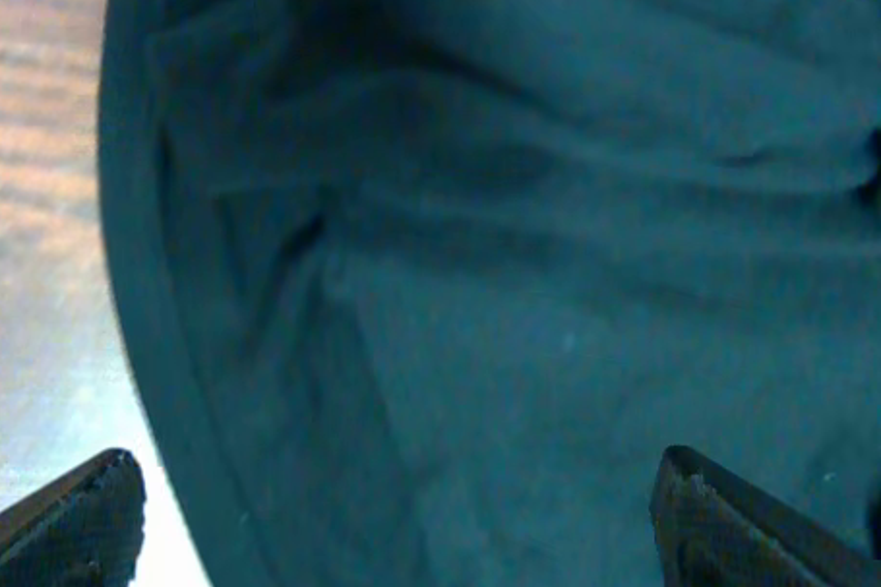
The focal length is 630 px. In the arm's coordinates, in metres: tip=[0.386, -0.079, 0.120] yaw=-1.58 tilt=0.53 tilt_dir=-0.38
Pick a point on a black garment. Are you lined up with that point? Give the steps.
Black garment: at (550, 221)
Where the gripper would land: (307, 364)
Gap right in the image ≈ 0.091 m
Gap up in the image ≈ 0.052 m
Image right, in the arm's axes = (cos(yaw), sin(yaw)) = (cos(-1.58), sin(-1.58)) = (-0.009, -1.000)
Image up, in the arm's axes = (-sin(yaw), cos(yaw)) = (1.000, -0.009)
Move = gap right × image right + gap up × image up = 0.091 × (-0.009, -1.000) + 0.052 × (1.000, -0.009) = (0.051, -0.091) m
New position = tip + move = (0.386, -0.079) + (0.051, -0.091) = (0.437, -0.170) m
Length of the move = √(0.051² + (-0.091)²) = 0.104 m
Lined up (within 0.02 m)? 0.104 ≥ 0.02, so no
